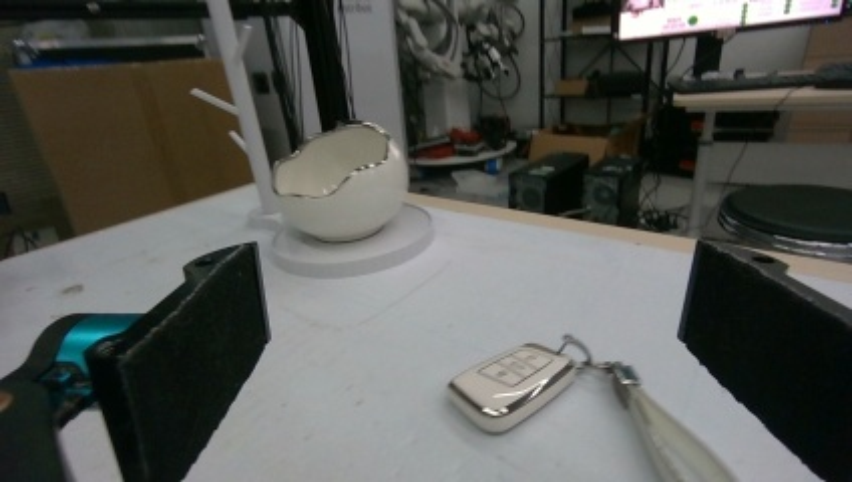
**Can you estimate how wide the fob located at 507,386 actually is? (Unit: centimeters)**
Approximately 3.5cm

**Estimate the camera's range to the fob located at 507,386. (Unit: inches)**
Approximately 8.9in

